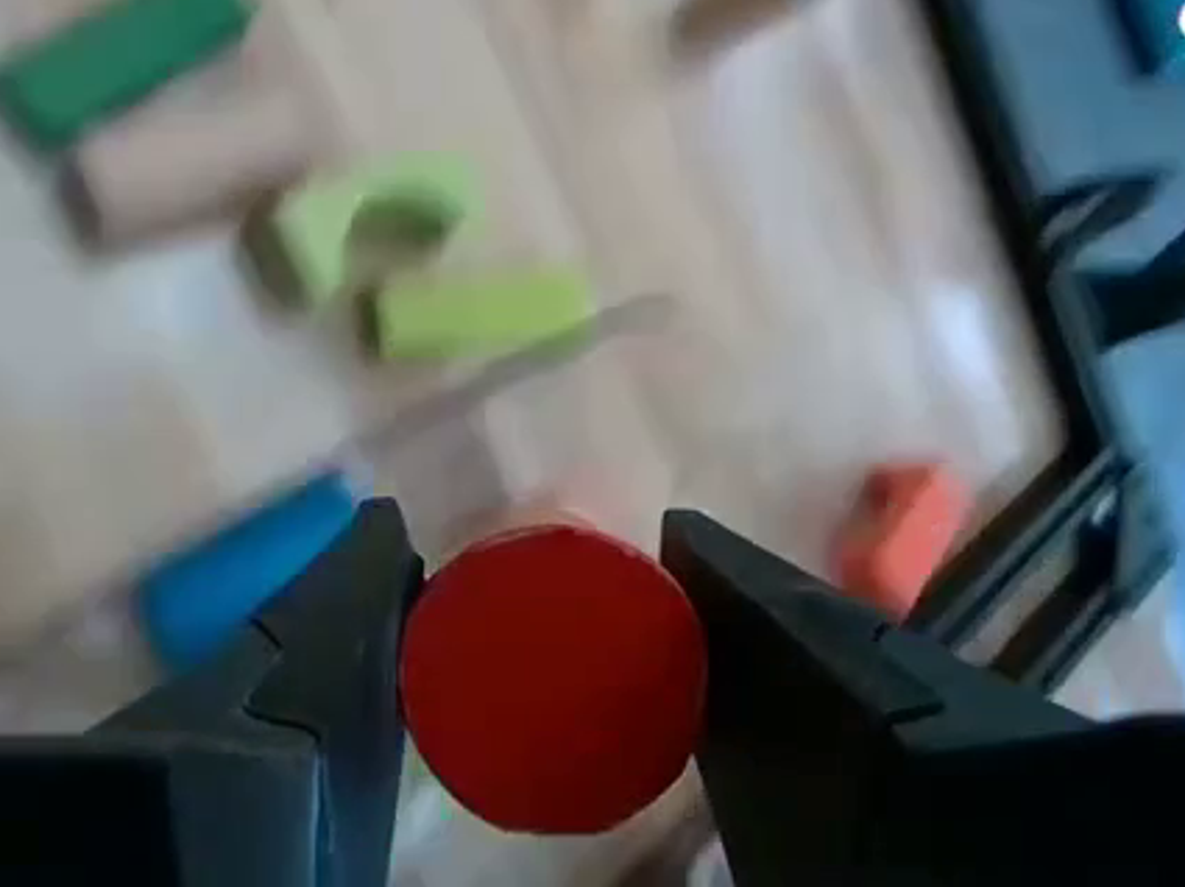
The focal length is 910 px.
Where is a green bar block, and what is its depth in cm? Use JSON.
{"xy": [71, 79], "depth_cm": 23.9}
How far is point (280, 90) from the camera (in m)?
0.281
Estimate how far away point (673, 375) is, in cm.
34.9
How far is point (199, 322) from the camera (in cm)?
26.3
